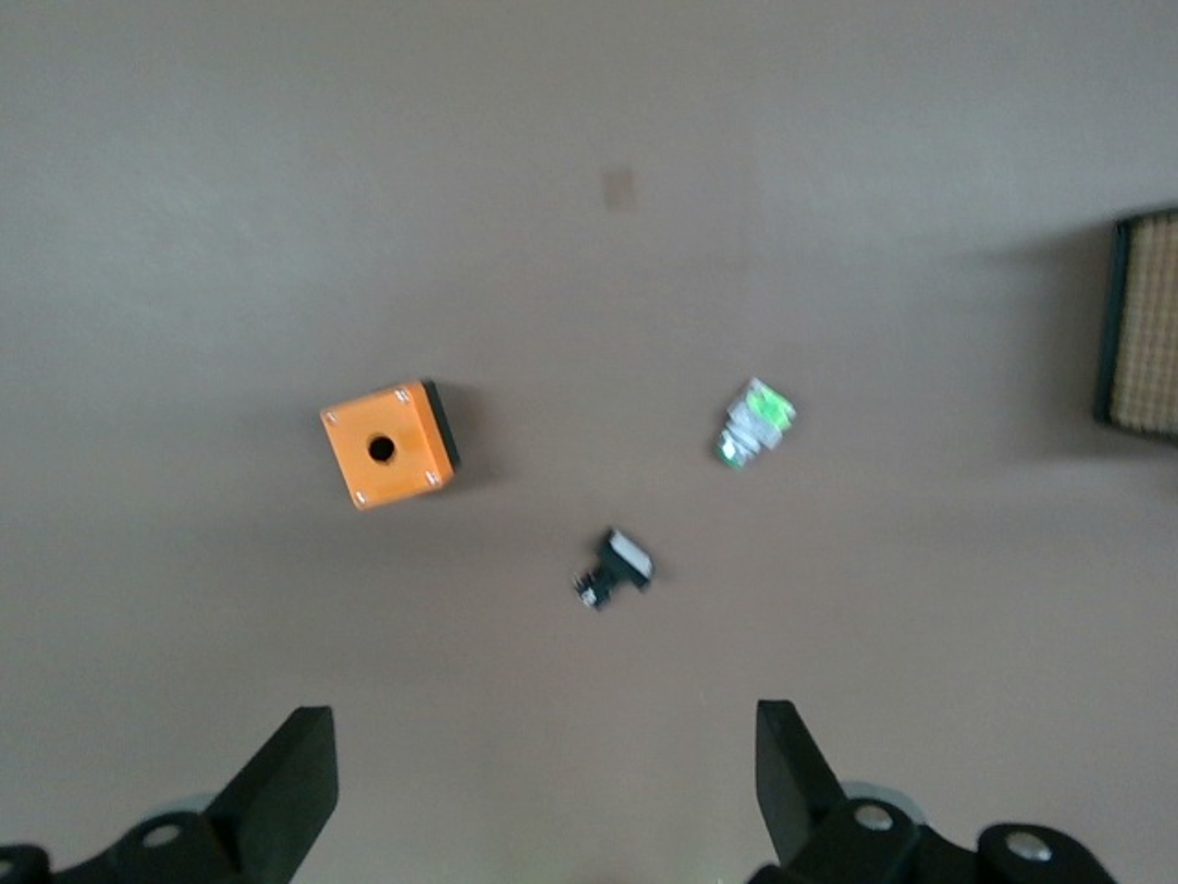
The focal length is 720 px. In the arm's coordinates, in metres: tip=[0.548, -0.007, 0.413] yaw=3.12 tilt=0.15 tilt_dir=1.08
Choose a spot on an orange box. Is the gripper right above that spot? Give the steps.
Orange box: at (391, 437)
Spot straight below the gripper: (616, 413)
Gap right in the picture ≈ -0.163 m
Gap up in the picture ≈ -0.006 m
Picture right, in the arm's axes = (cos(yaw), sin(yaw)) = (cos(3.12), sin(3.12)) = (-1.000, 0.022)
Picture up, in the arm's axes = (-sin(yaw), cos(yaw)) = (-0.022, -1.000)
Move = gap right × picture right + gap up × picture up = -0.163 × (-1.000, 0.022) + (-0.006) × (-0.022, -1.000) = (0.163, 0.002) m
New position = tip + move = (0.548, -0.007) + (0.163, 0.002) = (0.711, -0.005) m
Length of the move = √(0.163² + 0.002²) = 0.163 m
Lined up (within 0.02 m)? 0.163 ≥ 0.02, so no
